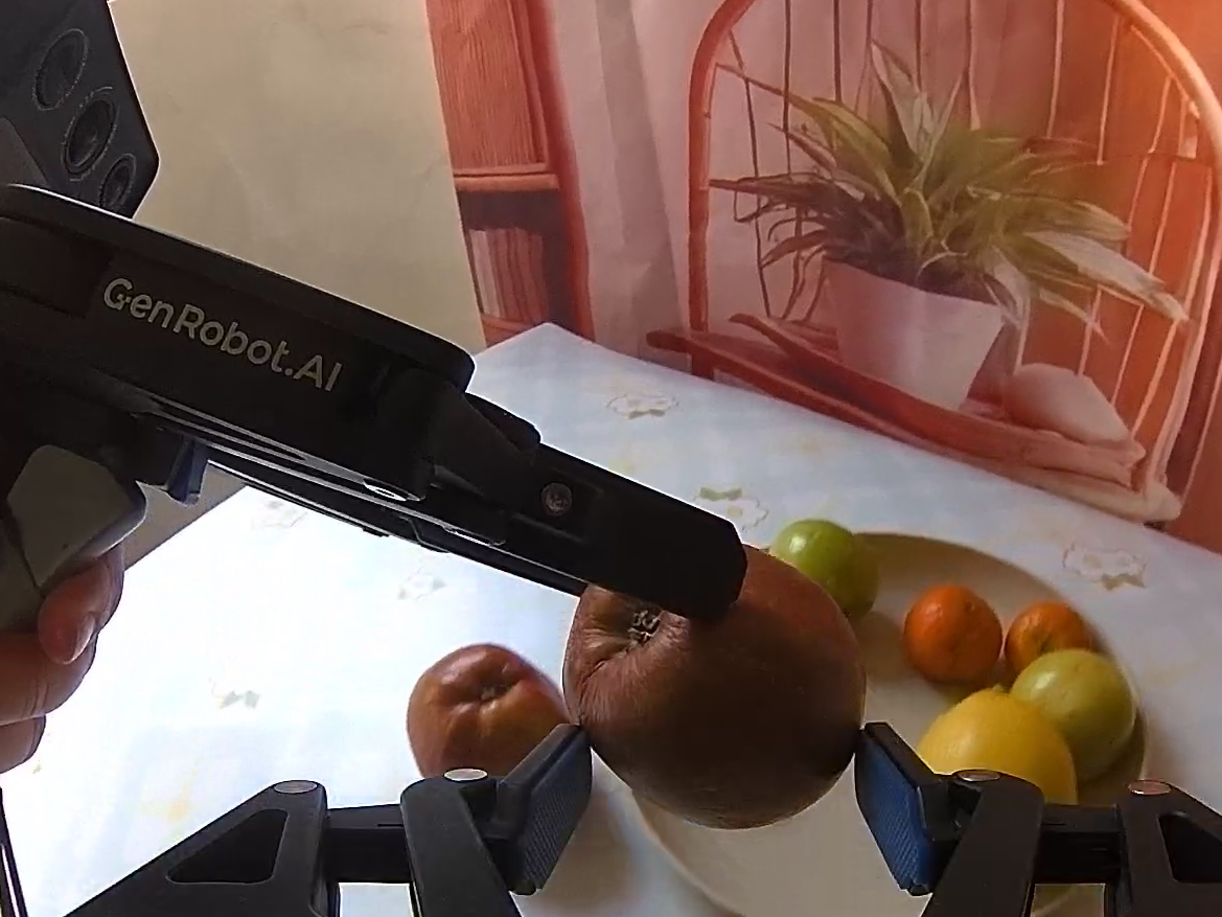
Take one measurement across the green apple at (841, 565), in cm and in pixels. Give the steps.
Real size ≈ 4.6 cm
Endpoints: (790, 522), (876, 594)
Size in pixels = √((876 - 790)² + (594 - 522)²) = 112 px
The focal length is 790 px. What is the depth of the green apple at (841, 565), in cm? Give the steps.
Depth = focal length × real size / size in pixels = 790 × 4.6 / 112 = 32.4 cm
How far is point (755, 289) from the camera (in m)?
0.597
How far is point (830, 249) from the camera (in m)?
0.529
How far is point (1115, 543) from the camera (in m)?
0.379
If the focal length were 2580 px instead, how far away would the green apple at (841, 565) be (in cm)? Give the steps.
Depth = focal length × real size / size in pixels = 2580 × 4.6 / 112 = 106.0 cm
